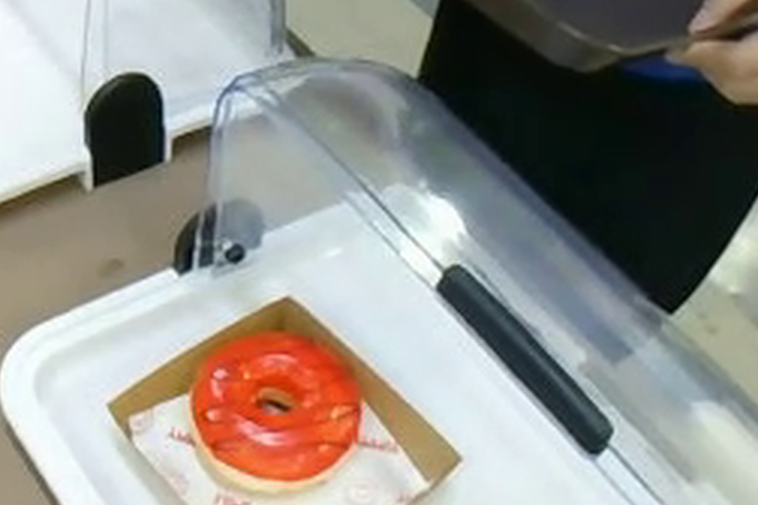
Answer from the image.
Question: open gripper how much for the red donut? (in millimeters) Return JSON.
Answer: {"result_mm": 87}

